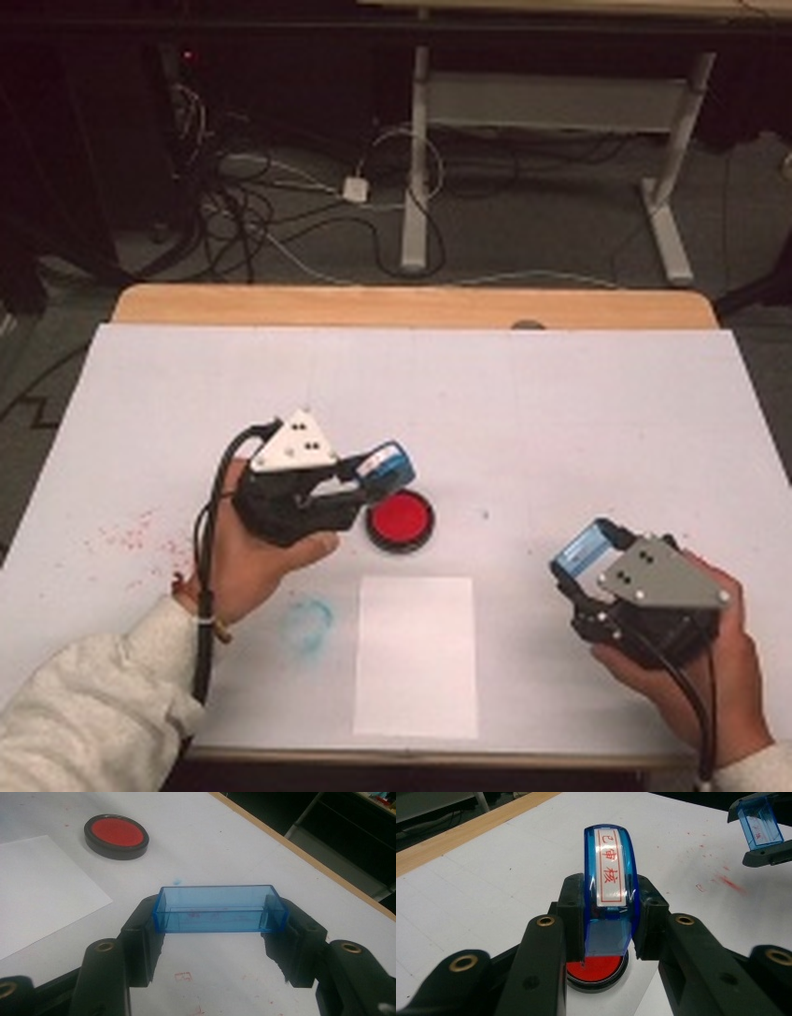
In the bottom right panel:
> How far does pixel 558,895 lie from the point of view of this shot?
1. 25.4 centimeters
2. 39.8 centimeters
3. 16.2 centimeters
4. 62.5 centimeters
1. 25.4 centimeters
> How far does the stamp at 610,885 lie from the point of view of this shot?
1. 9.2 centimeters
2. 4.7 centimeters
1. 9.2 centimeters
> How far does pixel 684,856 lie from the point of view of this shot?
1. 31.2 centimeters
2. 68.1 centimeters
1. 31.2 centimeters
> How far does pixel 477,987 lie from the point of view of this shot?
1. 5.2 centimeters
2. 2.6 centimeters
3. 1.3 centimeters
1. 5.2 centimeters
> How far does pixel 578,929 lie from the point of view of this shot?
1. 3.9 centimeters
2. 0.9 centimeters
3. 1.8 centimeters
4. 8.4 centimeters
4. 8.4 centimeters
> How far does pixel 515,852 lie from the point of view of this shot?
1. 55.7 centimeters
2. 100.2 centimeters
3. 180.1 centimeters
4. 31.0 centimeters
4. 31.0 centimeters
